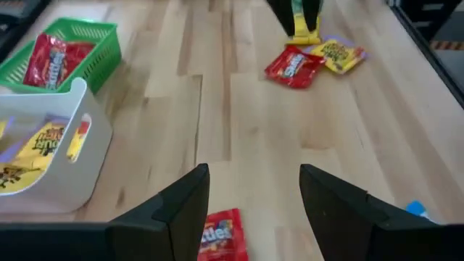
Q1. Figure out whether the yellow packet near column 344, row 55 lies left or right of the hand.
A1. Pretty sure it's right.

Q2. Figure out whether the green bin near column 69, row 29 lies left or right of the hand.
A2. Pretty sure it's left.

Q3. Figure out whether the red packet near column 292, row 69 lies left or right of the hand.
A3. Pretty sure it's right.

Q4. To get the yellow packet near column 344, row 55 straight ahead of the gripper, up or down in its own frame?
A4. Go up.

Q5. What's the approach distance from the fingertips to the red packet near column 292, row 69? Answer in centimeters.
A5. About 27 centimeters along the axis.

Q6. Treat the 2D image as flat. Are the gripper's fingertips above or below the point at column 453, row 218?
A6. The gripper's fingertips appear above the point at column 453, row 218 in the 2D image.

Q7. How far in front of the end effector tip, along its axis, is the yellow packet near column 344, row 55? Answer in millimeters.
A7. About 290 millimeters along the axis.

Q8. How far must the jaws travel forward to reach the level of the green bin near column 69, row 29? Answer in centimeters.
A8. It's 33 centimeters.

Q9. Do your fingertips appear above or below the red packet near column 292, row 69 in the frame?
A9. In the frame, the fingertips are below the red packet near column 292, row 69.

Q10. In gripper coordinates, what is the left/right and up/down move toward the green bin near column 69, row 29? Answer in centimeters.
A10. The gripper should go 29 centimeters left and 9 centimeters up.

